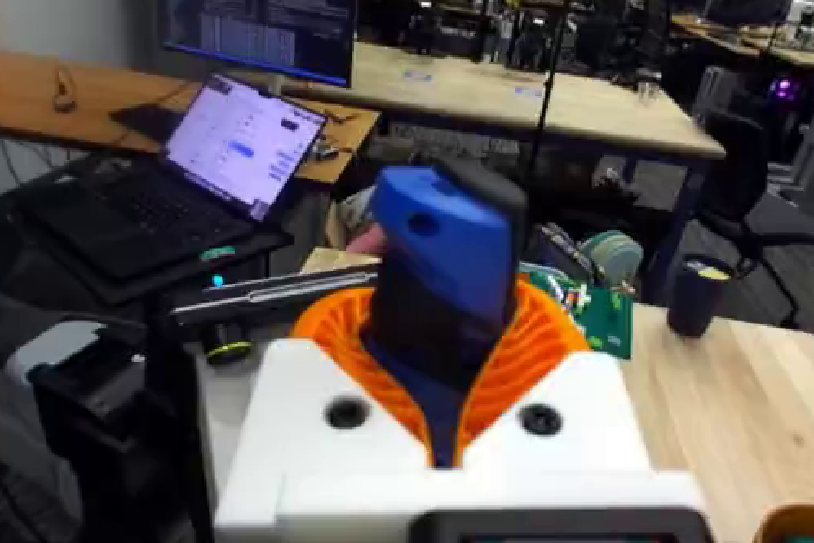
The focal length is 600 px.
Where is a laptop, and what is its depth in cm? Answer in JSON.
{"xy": [157, 212], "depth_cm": 95.5}
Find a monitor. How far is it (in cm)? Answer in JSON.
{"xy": [255, 12], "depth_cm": 150.1}
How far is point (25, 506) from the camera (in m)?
1.29
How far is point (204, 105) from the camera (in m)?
1.09
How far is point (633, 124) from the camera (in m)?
2.00
